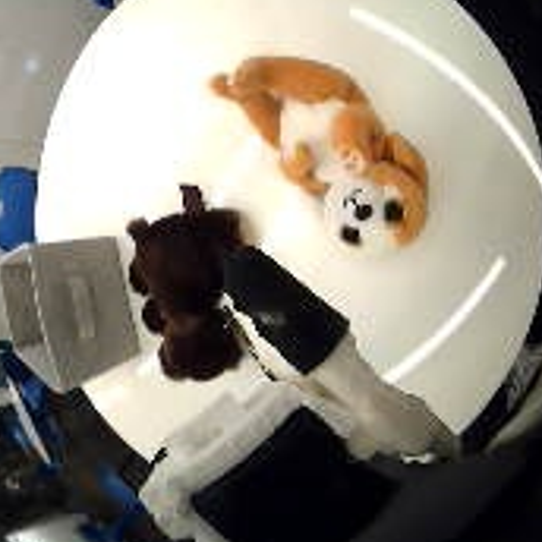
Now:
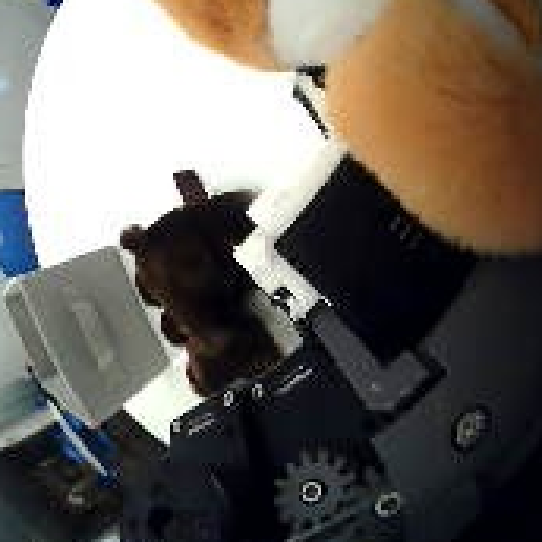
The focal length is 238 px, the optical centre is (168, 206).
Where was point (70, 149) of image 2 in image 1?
[94, 145]
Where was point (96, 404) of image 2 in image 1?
[69, 371]
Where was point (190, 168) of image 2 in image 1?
[194, 184]
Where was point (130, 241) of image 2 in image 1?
[136, 229]
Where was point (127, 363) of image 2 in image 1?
[104, 342]
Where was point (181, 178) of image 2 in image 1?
[186, 190]
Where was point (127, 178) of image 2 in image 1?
[141, 181]
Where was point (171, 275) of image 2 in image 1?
[164, 265]
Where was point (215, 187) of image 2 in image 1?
[213, 204]
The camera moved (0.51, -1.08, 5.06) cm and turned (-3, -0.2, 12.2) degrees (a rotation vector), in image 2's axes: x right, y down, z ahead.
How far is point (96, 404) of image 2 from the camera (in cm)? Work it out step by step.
Match in image 1: (69, 371)
Lens distortion: too large to triangulate
Depth ≈ 25.0 cm
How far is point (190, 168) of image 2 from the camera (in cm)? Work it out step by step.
Match in image 1: (194, 184)
Lens distortion: small
Corrected for the turn = (194, 184) rotated by (3, 0.2, -12.2) degrees = (188, 166)
Disparity in x = 188 - 190 = -2 px, too small to triangulate
Depth ≈ 25.9 cm
